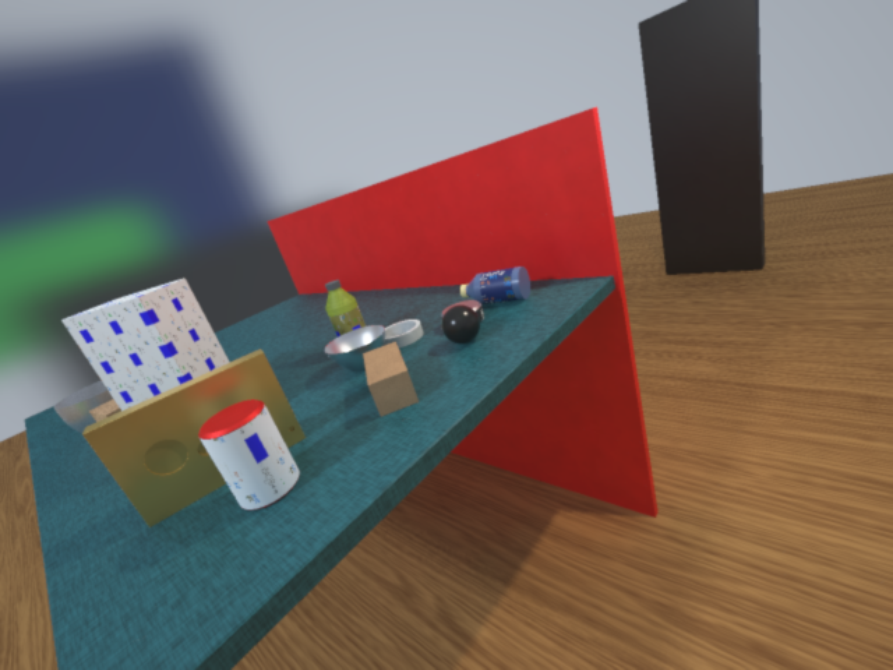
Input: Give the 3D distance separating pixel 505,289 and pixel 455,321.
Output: Around 192 millimeters
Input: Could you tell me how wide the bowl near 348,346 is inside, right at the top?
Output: Around 116 millimeters
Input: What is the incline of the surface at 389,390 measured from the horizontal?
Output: Around 90 deg
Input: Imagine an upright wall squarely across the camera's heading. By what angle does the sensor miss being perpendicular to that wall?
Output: Around 70 deg
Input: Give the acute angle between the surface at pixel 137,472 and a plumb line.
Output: Around 0 deg
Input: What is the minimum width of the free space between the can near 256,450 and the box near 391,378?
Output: Around 129 millimeters
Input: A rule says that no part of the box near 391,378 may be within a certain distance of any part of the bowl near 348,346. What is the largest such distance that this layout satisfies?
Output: Around 32 millimeters
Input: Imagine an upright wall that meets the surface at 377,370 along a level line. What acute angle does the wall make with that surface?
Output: Around 90 deg
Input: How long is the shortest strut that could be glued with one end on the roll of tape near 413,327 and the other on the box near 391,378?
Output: Around 114 millimeters
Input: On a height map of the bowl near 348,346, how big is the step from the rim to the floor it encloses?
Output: Around 50 millimeters
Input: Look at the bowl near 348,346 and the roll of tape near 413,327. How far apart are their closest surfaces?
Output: Around 15 millimeters
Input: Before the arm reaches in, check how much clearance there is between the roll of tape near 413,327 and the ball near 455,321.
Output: Around 93 millimeters
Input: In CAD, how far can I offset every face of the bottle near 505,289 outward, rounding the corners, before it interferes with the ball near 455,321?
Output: Around 126 millimeters
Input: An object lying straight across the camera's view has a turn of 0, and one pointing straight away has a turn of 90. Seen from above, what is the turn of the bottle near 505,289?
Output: Around 27 deg
